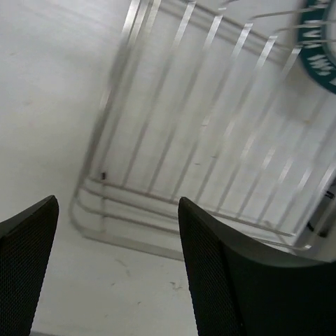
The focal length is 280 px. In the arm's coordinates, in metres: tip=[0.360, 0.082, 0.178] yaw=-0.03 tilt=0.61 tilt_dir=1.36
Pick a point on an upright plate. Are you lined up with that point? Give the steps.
Upright plate: at (329, 50)
Where the gripper would land, going straight down: (105, 144)
Offset right in the picture ~ 0.213 m
Offset up in the picture ~ 0.099 m
Picture right, in the arm's axes = (cos(yaw), sin(yaw)) = (cos(-0.03), sin(-0.03)) = (1.000, -0.030)
Picture up, in the arm's axes = (-sin(yaw), cos(yaw)) = (0.030, 1.000)
Move = offset right * picture right + offset up * picture up = 0.213 * (1.000, -0.030) + 0.099 * (0.030, 1.000) = (0.216, 0.093) m
Goal = tip + move = (0.360, 0.082) + (0.216, 0.093) = (0.576, 0.175) m
Distance to move = sqrt(0.216**2 + 0.093**2) = 0.235 m
Lined up (within 0.02 m)? 0.235 >= 0.02, so no
